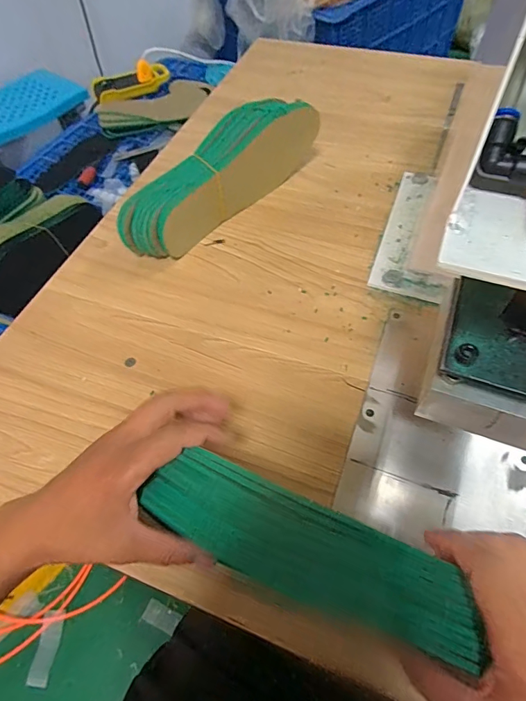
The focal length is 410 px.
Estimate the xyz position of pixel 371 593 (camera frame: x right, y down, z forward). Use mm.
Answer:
(67, 149, 250)

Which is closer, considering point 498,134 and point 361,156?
point 498,134

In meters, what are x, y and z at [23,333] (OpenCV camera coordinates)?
(-0.250, -0.018, 0.425)

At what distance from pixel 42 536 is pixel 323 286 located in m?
0.33

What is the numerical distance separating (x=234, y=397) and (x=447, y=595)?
0.21 metres

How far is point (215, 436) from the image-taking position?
27.3cm

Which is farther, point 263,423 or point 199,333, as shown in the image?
point 199,333

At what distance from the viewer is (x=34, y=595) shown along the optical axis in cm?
100.3

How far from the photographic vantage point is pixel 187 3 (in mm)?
1597

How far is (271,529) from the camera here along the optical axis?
0.898ft

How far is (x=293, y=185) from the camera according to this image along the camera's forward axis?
0.54 m

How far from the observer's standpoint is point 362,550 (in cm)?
26.0

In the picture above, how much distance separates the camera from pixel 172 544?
0.26 meters

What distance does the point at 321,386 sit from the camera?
0.38 metres

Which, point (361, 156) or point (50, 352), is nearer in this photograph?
point (50, 352)

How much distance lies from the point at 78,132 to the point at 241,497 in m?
1.11

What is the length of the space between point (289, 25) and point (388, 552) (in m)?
1.75

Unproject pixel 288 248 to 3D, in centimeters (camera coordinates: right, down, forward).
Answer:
(3.0, -12.0, 48.0)

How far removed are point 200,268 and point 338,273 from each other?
157mm

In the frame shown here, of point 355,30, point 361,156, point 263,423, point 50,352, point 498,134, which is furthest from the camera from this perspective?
point 355,30

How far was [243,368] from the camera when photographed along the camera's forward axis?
0.39m

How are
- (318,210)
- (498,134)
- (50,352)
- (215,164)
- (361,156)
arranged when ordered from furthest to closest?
(361,156), (318,210), (215,164), (50,352), (498,134)

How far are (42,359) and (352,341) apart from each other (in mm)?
310
